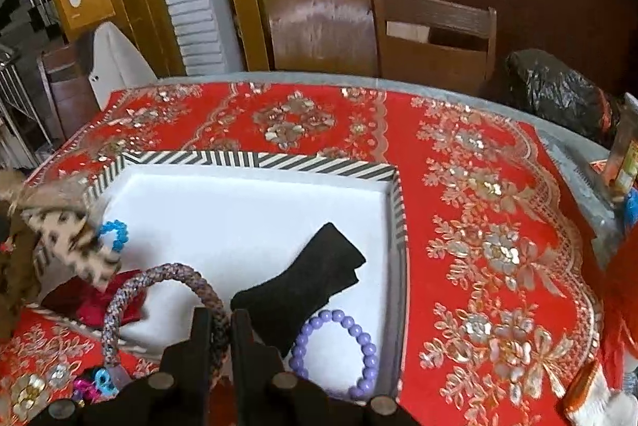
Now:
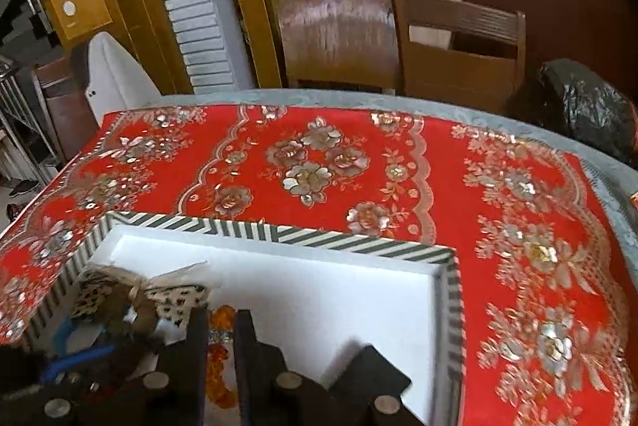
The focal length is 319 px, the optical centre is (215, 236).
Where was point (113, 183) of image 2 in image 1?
[122, 142]
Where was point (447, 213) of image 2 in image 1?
[399, 156]
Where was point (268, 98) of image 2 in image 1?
[256, 77]
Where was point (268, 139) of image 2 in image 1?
[253, 107]
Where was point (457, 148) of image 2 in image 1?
[415, 113]
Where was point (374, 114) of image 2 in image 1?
[343, 89]
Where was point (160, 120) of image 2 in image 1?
[162, 95]
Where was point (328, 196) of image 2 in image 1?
[301, 143]
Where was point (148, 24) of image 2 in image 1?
[148, 16]
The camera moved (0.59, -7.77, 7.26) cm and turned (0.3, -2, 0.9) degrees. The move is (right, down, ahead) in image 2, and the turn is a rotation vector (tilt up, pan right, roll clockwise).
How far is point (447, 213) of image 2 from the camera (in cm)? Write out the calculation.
Same point in image 1: (399, 156)
Lens distortion: too large to triangulate
Depth by eye ≈ 25.5 cm
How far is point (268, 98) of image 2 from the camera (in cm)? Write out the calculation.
Same point in image 1: (256, 77)
Lens distortion: too large to triangulate
Depth by eye ≈ 50.4 cm
